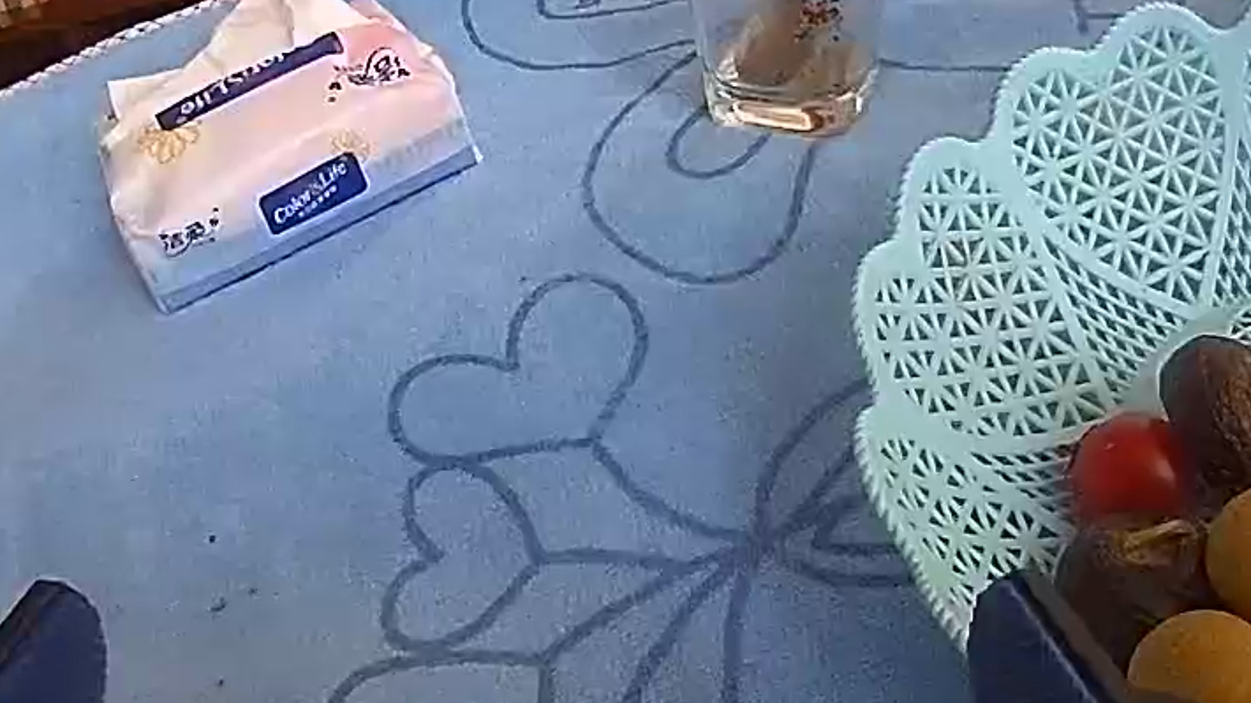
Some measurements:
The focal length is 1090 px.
Sweeping your eyes right to left across the picture, which one do you see second, the dark avocado-like fruit @ [1236, 414] or the tissue pack?
the tissue pack
Moving straight at a fixed speed, which of the tissue pack or the dark avocado-like fruit @ [1236, 414] would take the camera fewer seconds to touch?
the dark avocado-like fruit
If you slide a card upward over the picture from the bottom, which of the tissue pack or the dark avocado-like fruit @ [1236, 414] disappears sooner?
the dark avocado-like fruit
Picture this frame reflected across its vertical center line. On which side of the dark avocado-like fruit @ [1236, 414], right or left, does the tissue pack land?
right
